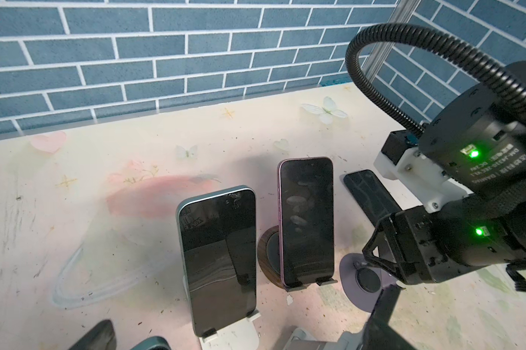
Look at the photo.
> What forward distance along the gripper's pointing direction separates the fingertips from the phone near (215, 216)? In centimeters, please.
11.3 cm
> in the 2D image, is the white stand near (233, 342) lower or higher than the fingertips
Lower
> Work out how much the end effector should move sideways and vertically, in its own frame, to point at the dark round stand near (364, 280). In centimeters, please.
Right by 18.2 cm, down by 19.7 cm
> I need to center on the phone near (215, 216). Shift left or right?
Left
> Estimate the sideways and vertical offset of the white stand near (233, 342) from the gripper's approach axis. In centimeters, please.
Left by 0.6 cm, down by 20.1 cm
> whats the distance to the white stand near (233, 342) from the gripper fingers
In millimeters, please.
232 mm
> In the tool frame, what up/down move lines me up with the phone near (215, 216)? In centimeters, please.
Down by 3.4 cm
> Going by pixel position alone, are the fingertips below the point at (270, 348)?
No
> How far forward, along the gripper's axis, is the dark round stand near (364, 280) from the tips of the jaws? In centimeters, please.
19.8 cm
